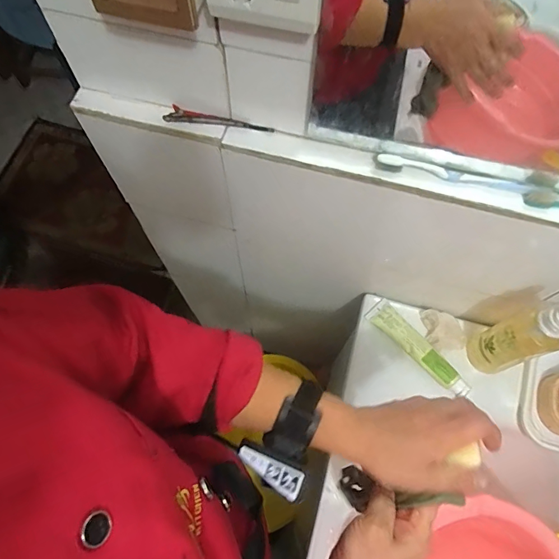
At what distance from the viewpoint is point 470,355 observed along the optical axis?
72.1 centimetres

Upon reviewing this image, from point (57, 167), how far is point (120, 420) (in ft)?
5.637

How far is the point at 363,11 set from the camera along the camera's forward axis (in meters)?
0.571

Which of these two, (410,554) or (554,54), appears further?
(554,54)

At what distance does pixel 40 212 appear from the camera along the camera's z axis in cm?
176.4

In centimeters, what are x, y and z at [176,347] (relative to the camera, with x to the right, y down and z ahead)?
(-8.9, 5.9, 37.1)

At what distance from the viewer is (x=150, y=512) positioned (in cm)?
24.7

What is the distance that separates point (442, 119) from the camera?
810mm

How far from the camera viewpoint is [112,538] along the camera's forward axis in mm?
224

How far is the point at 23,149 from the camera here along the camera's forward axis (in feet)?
5.590

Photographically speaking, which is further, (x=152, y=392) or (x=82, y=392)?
(x=152, y=392)

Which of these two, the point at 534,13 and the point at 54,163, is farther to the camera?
the point at 54,163

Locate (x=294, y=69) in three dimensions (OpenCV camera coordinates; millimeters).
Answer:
(14, -195, 399)

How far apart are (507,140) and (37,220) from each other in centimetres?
171.6

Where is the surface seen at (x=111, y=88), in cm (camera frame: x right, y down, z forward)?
(-19.2, -21.7, 48.9)

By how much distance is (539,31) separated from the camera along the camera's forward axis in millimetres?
957

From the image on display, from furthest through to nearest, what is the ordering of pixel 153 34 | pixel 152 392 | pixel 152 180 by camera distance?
1. pixel 152 180
2. pixel 153 34
3. pixel 152 392

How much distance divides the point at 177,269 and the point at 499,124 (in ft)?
2.258

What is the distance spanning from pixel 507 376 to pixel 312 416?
45.4 centimetres

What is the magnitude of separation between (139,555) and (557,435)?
0.642m

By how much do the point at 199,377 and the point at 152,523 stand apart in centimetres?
13.5

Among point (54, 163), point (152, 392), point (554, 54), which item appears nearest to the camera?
point (152, 392)

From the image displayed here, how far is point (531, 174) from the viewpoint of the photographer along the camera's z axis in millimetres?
448
